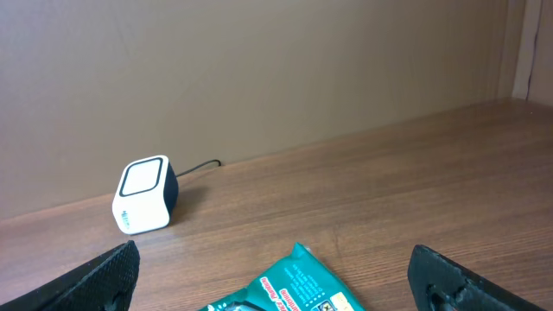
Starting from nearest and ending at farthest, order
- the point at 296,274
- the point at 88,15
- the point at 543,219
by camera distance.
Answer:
the point at 296,274 → the point at 543,219 → the point at 88,15

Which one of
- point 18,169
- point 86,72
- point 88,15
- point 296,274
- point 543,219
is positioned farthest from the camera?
point 18,169

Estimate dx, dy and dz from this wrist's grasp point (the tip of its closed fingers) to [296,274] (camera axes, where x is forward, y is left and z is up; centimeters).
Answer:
(18.7, -2.3, -8.6)

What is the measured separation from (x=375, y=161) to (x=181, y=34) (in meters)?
0.43

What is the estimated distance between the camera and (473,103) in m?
0.62

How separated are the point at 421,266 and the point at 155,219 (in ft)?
1.48

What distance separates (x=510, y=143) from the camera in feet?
1.50

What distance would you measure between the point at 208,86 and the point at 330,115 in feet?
0.86

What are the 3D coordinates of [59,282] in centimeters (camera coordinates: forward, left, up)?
(6.5, 5.0, -3.0)

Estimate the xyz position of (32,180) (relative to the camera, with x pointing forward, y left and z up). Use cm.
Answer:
(62.6, 54.5, -6.0)

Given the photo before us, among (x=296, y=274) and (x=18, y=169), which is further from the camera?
(x=18, y=169)

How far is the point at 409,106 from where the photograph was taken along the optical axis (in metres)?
0.61

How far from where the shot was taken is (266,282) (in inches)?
11.23

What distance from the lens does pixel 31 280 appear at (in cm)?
42.3

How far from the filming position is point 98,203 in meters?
0.61

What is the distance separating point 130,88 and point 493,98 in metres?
0.78

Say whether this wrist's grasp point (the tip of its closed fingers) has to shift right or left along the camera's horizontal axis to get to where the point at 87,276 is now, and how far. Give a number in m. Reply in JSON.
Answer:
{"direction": "left", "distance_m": 0.047}

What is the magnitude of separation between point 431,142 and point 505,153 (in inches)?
4.39

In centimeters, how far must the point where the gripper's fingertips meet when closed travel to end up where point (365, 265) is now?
25.2

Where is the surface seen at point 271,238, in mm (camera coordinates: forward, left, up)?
(385, 3, -115)

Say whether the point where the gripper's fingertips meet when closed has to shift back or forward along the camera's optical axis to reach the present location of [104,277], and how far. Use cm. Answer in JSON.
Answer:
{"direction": "back", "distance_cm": 1.9}

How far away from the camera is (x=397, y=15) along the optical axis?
0.53m

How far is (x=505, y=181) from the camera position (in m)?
0.38

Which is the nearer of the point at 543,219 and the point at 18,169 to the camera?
the point at 543,219

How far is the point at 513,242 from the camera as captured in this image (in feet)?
0.96

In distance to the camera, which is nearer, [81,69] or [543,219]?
[543,219]

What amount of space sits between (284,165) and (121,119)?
35.4 cm
